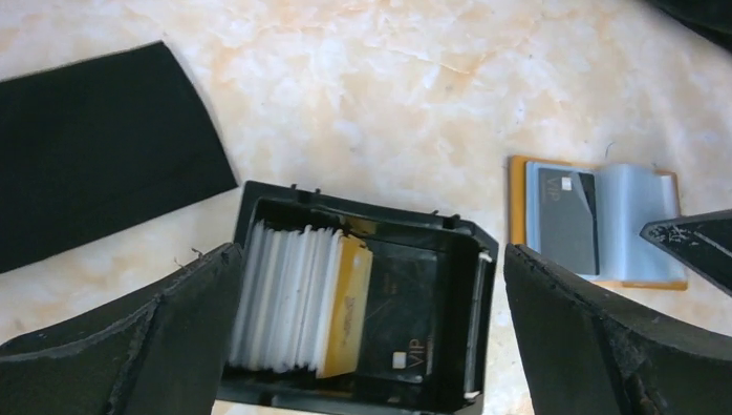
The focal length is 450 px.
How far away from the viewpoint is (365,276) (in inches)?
13.03

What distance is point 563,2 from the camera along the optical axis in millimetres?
419

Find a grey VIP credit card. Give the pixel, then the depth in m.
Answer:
(563, 213), 0.376 m

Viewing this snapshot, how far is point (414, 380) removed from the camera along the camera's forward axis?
1.089 feet

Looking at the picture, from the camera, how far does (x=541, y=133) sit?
389mm

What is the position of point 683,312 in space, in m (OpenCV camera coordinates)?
(0.271, 0.089, 0.381)

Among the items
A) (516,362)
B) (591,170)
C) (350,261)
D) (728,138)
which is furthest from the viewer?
(728,138)

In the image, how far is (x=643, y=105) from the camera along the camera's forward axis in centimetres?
41.3

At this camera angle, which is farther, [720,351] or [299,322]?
[299,322]

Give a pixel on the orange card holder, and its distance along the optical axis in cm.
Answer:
(591, 221), 38.0 cm

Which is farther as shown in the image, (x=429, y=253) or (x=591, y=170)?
(x=591, y=170)

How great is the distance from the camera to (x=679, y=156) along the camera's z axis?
16.14 inches

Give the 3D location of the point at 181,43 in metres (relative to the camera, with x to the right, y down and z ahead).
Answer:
(-0.143, -0.127, 0.350)

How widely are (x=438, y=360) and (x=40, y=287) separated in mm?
280

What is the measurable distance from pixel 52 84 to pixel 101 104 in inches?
1.37

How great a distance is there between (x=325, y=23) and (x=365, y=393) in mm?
285

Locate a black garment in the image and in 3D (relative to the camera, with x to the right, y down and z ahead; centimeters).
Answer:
(46,156), at (-21.4, -3.5, 30.3)

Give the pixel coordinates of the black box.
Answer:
[365, 219]

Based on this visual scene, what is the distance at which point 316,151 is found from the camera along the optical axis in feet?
1.16

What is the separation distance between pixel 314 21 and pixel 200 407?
1.077 feet

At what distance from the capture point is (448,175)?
14.47 inches
